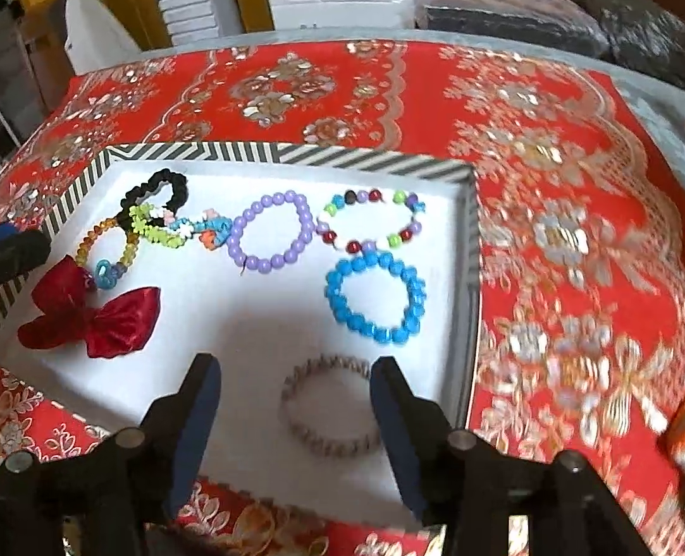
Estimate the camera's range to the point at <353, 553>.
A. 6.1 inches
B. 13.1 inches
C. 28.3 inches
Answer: A. 6.1 inches
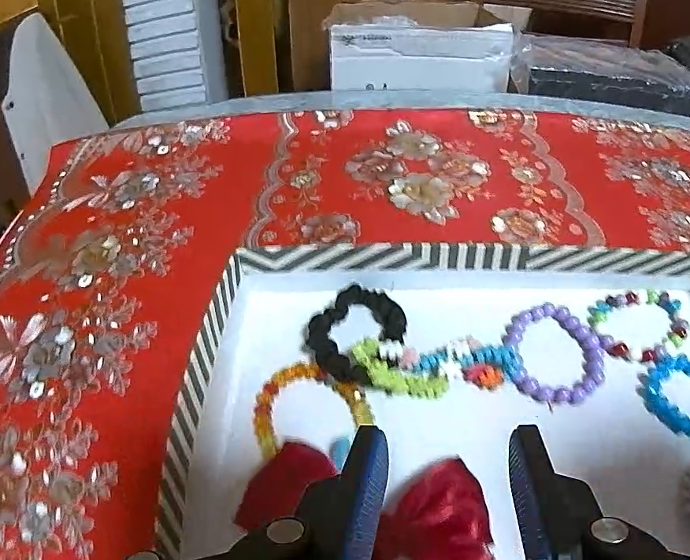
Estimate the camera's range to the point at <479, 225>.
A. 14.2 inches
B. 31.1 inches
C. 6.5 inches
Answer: A. 14.2 inches
